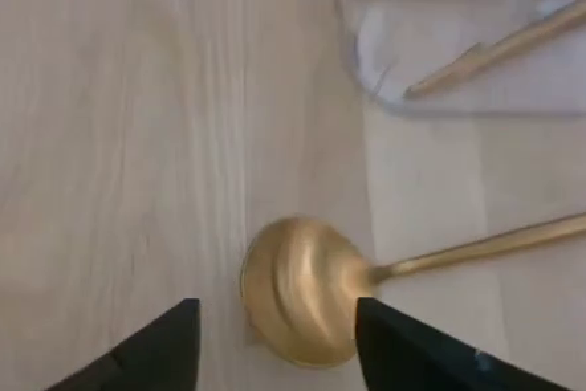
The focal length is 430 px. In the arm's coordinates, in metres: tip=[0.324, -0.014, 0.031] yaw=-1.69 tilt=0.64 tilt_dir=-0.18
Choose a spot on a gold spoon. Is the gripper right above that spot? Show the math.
Gold spoon: pixel (308, 273)
Going straight down, the gripper lands at: (267, 320)
Error right in the image ≈ 0.012 m
Error up in the image ≈ 0.015 m
Image right, in the arm's axes = (cos(yaw), sin(yaw)) = (cos(-1.69), sin(-1.69)) = (-0.119, -0.993)
Image up, in the arm's axes = (-sin(yaw), cos(yaw)) = (0.993, -0.119)
Move = error right × image right + error up × image up = 0.012 × (-0.119, -0.993) + 0.015 × (0.993, -0.119) = (0.013, -0.014) m
Target = tip + move = (0.324, -0.014) + (0.013, -0.014) = (0.337, -0.028) m
Length of the move = √(0.013² + (-0.014)²) = 0.019 m
Lined up (within 0.02 m)? 0.019 < 0.02, so yes
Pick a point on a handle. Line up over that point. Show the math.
Handle: pixel (527, 237)
Going straight down, the gripper lands at: (267, 320)
Error right in the image ≈ 0.104 m
Error up in the image ≈ 0.035 m
Image right, in the arm's axes = (cos(yaw), sin(yaw)) = (cos(-1.69), sin(-1.69)) = (-0.119, -0.993)
Image up, in the arm's axes = (-sin(yaw), cos(yaw)) = (0.993, -0.119)
Move = error right × image right + error up × image up = 0.104 × (-0.119, -0.993) + 0.035 × (0.993, -0.119) = (0.022, -0.107) m
Target = tip + move = (0.324, -0.014) + (0.022, -0.107) = (0.346, -0.121) m
Length of the move = √(0.022² + (-0.107)²) = 0.109 m
Lined up to begin with (within 0.02 m)? 0.109 ≥ 0.02, so no
